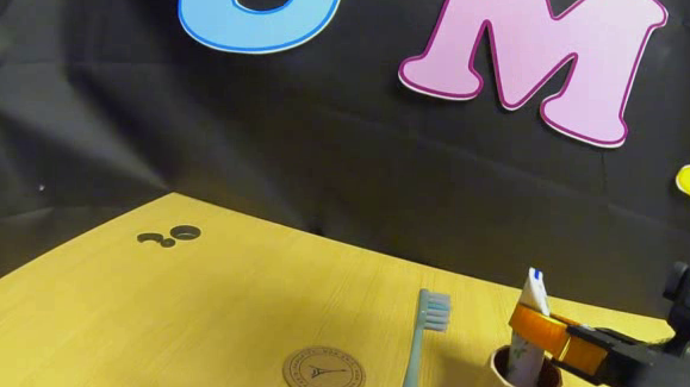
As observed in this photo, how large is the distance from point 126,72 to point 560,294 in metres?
0.946

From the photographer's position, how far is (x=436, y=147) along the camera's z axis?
21.98 inches

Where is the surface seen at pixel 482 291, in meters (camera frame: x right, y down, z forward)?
(0.236, 0.192, 0.611)

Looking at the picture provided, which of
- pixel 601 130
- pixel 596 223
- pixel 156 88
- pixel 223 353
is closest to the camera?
pixel 223 353

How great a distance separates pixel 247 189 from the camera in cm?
70.1

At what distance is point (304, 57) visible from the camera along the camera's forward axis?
21.51 inches

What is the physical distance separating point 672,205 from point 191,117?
86.0cm

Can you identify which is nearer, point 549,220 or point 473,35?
point 473,35

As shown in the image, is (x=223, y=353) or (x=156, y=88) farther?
(x=156, y=88)

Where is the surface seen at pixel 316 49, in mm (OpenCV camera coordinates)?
(-50, -244, 536)

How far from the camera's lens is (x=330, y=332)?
45.3 cm

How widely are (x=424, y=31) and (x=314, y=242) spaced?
1.452ft

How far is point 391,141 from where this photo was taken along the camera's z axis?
573 millimetres

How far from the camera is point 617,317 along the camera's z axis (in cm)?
56.0

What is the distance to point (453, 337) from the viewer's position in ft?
1.554

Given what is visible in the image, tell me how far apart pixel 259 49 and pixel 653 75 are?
1.979 feet

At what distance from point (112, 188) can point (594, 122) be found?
89.4cm

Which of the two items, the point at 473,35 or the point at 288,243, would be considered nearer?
the point at 473,35

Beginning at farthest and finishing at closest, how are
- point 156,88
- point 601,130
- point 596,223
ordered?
1. point 156,88
2. point 596,223
3. point 601,130

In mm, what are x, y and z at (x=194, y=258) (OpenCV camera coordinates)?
(-238, 108, 558)

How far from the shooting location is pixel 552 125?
491 millimetres

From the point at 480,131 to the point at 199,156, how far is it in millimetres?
499

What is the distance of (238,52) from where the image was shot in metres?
0.559
